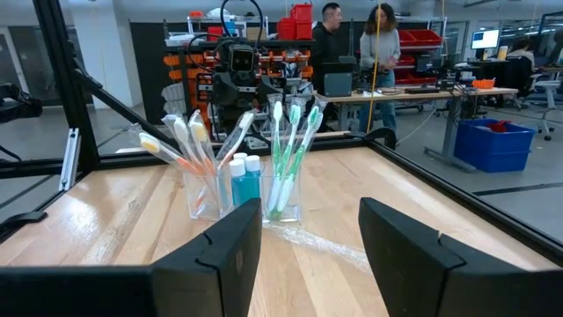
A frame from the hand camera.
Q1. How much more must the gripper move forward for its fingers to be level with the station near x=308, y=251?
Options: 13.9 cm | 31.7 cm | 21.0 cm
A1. 21.0 cm

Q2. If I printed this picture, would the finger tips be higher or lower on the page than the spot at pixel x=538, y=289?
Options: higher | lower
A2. higher

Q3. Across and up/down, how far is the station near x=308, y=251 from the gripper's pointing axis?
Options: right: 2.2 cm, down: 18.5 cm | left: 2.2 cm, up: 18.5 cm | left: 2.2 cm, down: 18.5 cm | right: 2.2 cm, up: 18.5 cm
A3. right: 2.2 cm, down: 18.5 cm

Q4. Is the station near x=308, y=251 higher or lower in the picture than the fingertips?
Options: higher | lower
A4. lower

